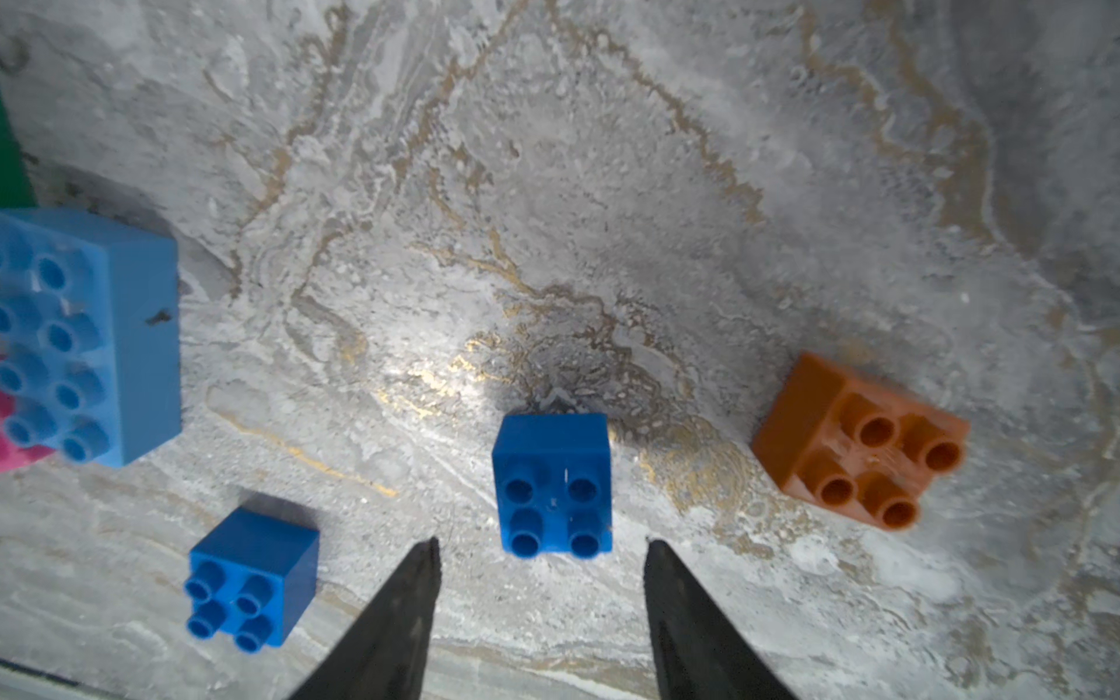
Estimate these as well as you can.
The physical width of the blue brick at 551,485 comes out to 2.9 centimetres.
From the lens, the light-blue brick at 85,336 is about 10.3 centimetres away.
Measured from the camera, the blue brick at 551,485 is 10.1 centimetres away.
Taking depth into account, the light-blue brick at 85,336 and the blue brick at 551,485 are 12.8 centimetres apart.
